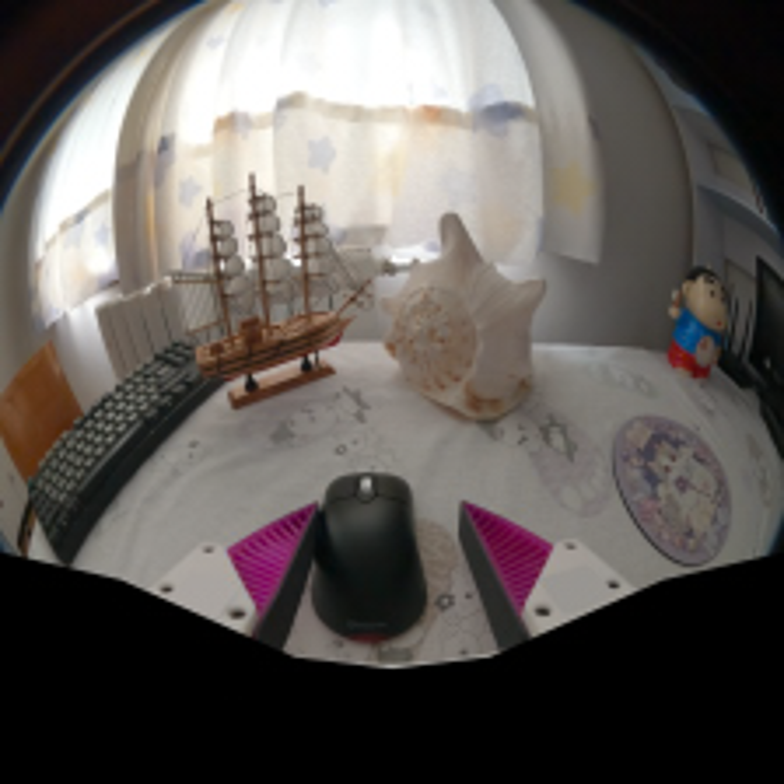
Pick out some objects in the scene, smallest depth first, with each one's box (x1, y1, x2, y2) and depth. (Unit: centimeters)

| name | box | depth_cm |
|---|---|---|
| large white seashell | [382, 214, 546, 420] | 28.7 |
| wooden model ship | [196, 178, 371, 410] | 30.3 |

